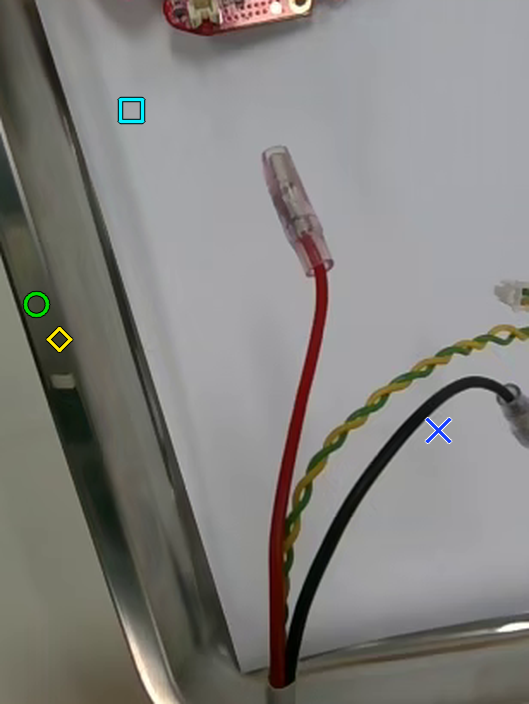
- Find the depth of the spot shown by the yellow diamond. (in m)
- 0.190 meters
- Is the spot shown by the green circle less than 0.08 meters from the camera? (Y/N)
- N
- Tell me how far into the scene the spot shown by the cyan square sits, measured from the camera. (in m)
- 0.205 meters
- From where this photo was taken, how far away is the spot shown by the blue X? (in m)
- 0.210 meters
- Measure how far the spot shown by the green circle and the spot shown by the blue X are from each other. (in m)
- 0.124 meters
